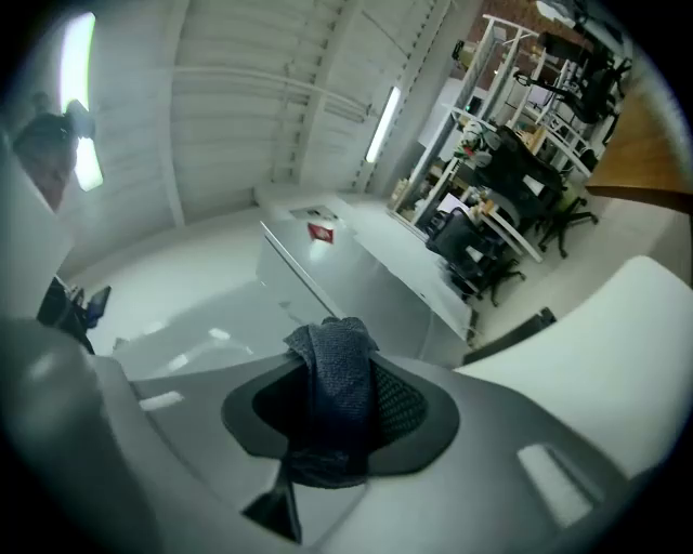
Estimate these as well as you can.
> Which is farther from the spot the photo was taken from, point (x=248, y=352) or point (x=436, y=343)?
point (x=248, y=352)
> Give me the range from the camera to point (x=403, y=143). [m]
2.26 m
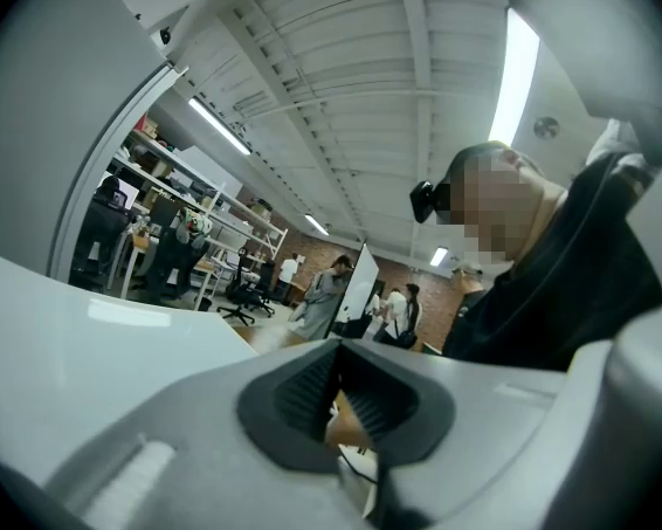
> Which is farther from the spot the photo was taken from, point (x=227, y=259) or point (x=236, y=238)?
point (x=236, y=238)
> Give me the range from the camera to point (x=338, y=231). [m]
4.82 m
